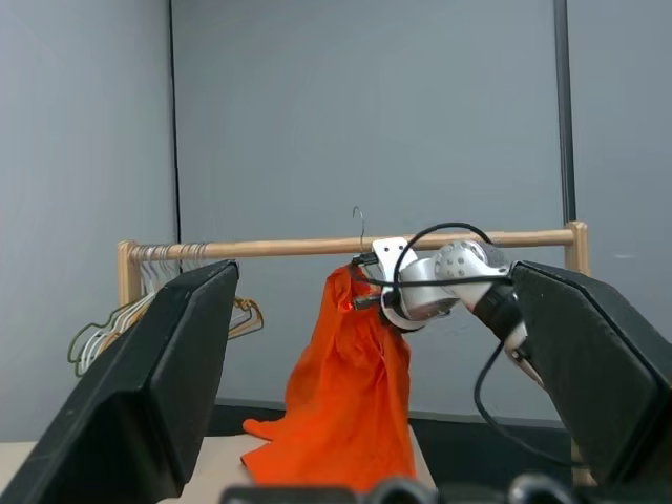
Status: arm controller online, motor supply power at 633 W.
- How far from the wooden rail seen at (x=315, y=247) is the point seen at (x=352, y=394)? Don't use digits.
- Twenty-four centimetres
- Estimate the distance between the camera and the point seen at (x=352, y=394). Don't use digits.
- Fifty-six centimetres
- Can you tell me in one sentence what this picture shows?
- A robot arm holds a piece of bright orange fabric near a wooden clothes rail with several hangers on it, seen between the dark fingers of a gripper.
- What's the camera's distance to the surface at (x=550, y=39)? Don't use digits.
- One hundred eleven centimetres
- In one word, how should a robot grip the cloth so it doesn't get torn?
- Gently
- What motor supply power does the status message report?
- The motor supply power is 633 W.
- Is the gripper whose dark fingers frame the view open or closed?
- The gripper is open.
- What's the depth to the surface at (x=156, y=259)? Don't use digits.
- Seventy-one centimetres
